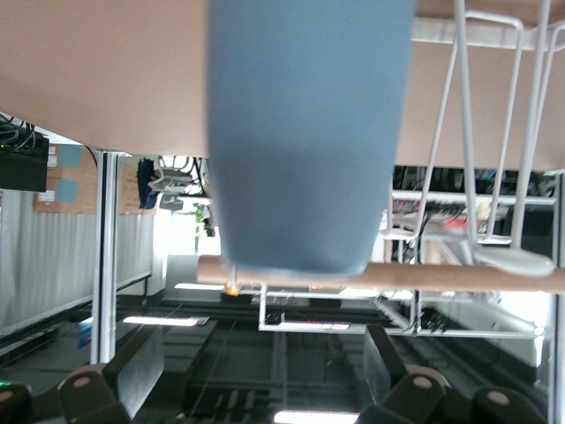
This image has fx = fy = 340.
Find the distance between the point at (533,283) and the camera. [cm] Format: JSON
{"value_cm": 17.1}

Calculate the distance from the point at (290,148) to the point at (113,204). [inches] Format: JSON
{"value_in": 31.5}

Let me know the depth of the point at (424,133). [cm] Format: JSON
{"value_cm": 54.0}

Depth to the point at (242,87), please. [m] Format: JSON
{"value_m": 0.117}

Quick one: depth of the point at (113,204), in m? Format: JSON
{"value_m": 0.807}

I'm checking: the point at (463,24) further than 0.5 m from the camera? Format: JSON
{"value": false}

